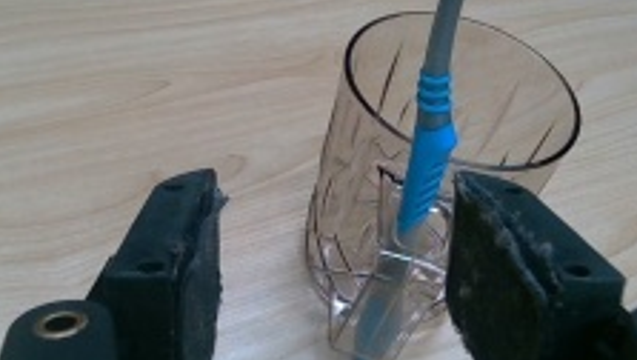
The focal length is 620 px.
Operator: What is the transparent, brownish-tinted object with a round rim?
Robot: It is a cup.
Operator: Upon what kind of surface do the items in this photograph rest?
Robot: A light wood-grain surface
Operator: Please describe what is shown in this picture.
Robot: A transparent, brownish-tinted cup holding a slender grey and blue object stands on a pale wood-grain surface, with two dark gripper jaws in the foreground.
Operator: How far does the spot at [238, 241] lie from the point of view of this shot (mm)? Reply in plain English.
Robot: The range from the camera to the spot at [238, 241] is 266 millimeters.
